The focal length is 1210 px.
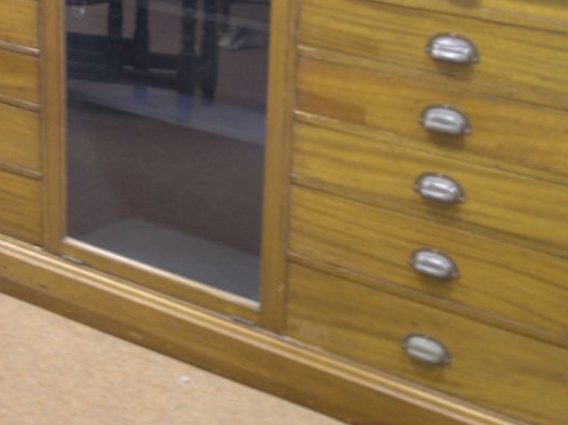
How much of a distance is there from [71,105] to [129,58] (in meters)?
0.15

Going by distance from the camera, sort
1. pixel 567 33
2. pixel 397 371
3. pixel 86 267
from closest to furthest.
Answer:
pixel 567 33, pixel 397 371, pixel 86 267

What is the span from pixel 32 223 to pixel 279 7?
0.75 m

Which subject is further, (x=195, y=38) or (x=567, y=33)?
(x=195, y=38)

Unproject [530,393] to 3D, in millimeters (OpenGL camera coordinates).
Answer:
(368, -271, -1825)

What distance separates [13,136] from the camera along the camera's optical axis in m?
2.35

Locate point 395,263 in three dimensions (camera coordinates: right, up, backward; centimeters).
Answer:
(17, -8, -190)

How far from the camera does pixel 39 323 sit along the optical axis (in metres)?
2.35

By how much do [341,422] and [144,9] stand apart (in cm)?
80

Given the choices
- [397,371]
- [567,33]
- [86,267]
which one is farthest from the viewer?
[86,267]

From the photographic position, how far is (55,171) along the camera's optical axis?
231 centimetres

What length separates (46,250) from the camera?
2368mm

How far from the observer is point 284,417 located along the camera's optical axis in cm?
204

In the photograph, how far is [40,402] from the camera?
6.78ft

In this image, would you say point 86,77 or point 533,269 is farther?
point 86,77

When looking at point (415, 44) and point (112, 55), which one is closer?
point (415, 44)

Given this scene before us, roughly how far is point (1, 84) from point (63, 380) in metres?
0.60

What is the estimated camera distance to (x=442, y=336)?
1889 mm

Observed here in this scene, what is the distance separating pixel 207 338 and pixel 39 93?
567 mm

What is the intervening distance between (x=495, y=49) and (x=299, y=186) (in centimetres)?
42

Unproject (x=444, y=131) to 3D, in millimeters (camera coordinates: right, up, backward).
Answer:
(234, 119, -1781)

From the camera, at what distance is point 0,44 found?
2.31 metres

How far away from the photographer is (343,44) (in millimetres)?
1863
